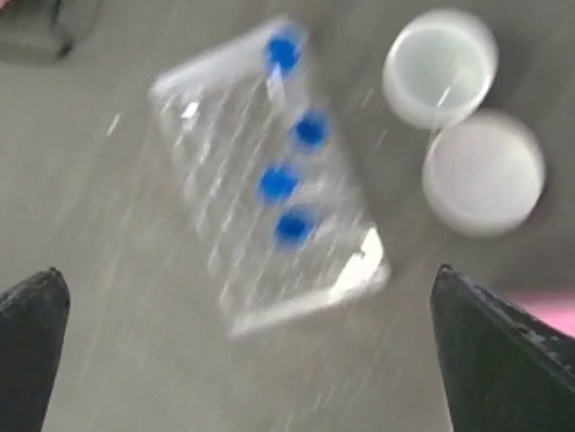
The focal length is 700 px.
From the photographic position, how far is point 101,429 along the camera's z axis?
1.321 feet

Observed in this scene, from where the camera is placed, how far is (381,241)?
34.3cm

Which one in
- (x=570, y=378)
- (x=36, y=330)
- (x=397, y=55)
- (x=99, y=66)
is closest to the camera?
(x=570, y=378)

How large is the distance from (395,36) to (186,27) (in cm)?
11.6

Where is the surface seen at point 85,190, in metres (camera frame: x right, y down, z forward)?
(-0.118, -0.015, 0.402)

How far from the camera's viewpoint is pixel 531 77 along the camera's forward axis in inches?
12.52

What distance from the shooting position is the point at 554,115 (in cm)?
31.5

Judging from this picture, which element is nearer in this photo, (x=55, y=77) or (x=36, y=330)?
(x=36, y=330)

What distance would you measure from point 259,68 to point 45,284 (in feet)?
0.71

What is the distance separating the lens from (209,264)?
0.38 m

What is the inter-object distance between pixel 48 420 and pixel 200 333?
0.12 metres

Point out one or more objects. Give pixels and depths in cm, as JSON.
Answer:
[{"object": "rack", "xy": [268, 177], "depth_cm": 26.8}]

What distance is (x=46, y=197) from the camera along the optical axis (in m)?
0.41

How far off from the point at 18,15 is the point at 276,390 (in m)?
0.27

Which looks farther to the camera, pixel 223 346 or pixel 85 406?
pixel 85 406

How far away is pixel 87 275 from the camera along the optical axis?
40.3 cm

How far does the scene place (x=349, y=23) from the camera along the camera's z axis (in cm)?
34.6

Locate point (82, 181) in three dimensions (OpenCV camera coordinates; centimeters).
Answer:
(-12.1, -2.0, 40.3)
